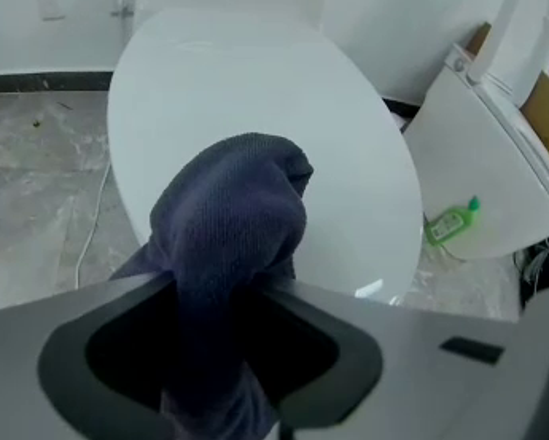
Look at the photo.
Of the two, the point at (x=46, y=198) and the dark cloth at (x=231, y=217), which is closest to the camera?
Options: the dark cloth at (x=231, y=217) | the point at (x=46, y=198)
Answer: the dark cloth at (x=231, y=217)
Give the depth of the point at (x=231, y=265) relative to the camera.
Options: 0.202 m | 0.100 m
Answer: 0.100 m
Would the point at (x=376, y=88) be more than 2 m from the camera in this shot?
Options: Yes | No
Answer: No
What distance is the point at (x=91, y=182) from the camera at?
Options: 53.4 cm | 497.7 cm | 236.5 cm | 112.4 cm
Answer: 53.4 cm
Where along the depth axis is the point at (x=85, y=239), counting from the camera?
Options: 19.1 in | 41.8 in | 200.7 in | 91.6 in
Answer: 19.1 in
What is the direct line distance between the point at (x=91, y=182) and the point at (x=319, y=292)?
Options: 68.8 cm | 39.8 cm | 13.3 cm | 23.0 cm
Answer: 68.8 cm
